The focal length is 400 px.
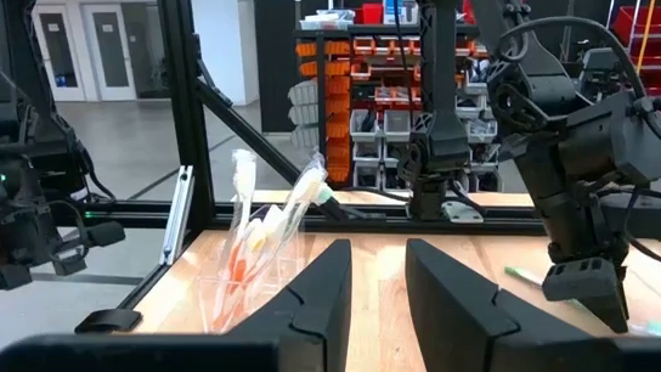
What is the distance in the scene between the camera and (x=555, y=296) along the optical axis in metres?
0.360

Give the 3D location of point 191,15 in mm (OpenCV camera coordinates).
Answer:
(-195, -240, 551)

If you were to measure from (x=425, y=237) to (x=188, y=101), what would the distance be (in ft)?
1.342

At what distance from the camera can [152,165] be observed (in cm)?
341.1

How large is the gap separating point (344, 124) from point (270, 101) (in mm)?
2195

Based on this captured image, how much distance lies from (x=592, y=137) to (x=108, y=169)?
3.670 m

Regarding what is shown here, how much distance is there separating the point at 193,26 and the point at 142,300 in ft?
1.241

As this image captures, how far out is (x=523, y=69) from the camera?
388mm

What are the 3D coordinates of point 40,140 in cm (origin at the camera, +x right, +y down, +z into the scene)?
(-44.3, -7.0, 60.2)

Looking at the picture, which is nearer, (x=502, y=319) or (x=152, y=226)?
(x=502, y=319)

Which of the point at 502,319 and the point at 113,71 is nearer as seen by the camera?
the point at 502,319

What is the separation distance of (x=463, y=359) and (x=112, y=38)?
5.886 metres

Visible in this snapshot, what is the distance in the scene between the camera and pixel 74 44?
4.918 metres

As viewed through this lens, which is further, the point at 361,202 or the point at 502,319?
the point at 361,202

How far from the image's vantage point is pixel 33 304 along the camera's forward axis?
71.53 inches

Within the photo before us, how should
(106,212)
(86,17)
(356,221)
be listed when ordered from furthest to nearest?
(86,17), (106,212), (356,221)

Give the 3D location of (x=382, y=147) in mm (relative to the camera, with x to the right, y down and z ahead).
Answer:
(305, -225, 2293)

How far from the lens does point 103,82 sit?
5.078m

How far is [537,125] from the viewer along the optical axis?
1.206 ft

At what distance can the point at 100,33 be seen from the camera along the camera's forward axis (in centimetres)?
490.7

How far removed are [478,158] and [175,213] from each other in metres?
2.013

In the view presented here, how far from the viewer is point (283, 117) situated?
4.510 meters

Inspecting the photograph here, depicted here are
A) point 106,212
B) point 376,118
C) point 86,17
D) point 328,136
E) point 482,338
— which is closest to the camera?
point 482,338
